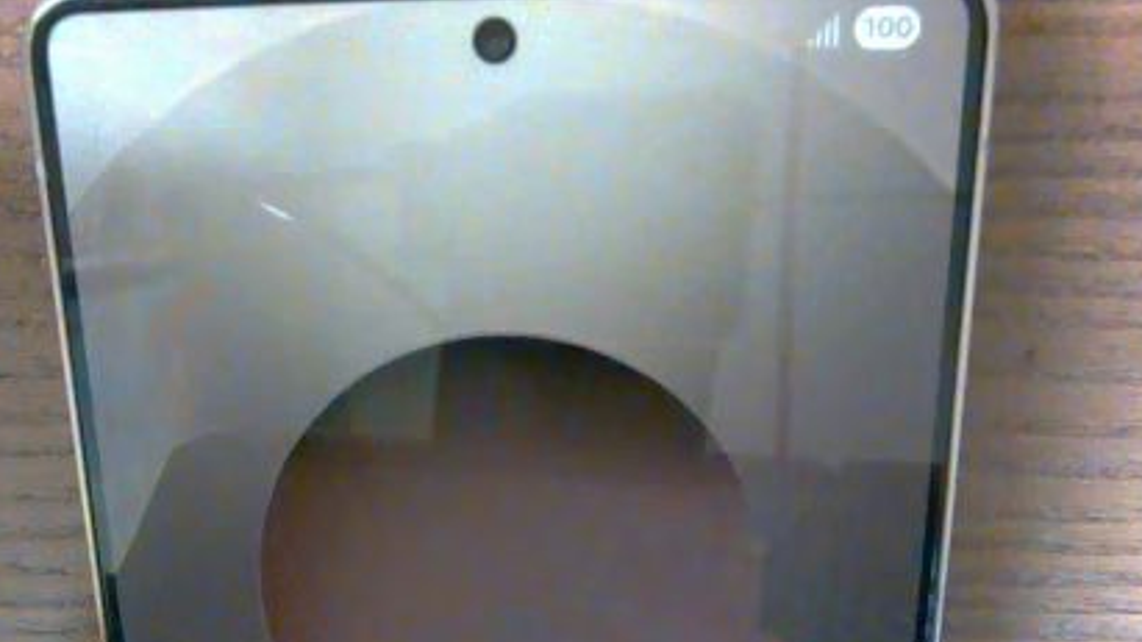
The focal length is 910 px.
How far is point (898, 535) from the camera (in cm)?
8.7
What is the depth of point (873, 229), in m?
0.079
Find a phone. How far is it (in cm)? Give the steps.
Location: (515, 229)
Endpoints: (79, 453), (954, 453)
Span in the image = 954 - 79 = 875 px
Real span ~ 8.3 cm
Depth = focal length * real span / span in the image = 910 * 8.3 / 875 = 8.6 cm
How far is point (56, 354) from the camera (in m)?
0.088
